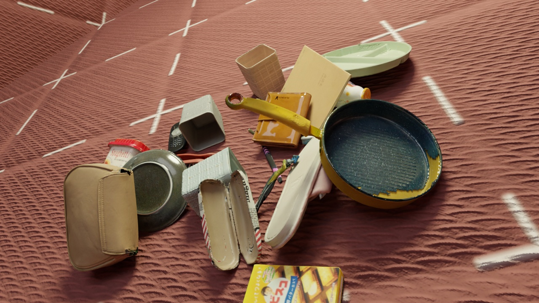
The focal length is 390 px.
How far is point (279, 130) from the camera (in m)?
0.834
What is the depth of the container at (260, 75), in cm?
100.6
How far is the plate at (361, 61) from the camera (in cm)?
91.4
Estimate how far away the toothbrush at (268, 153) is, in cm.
83.3
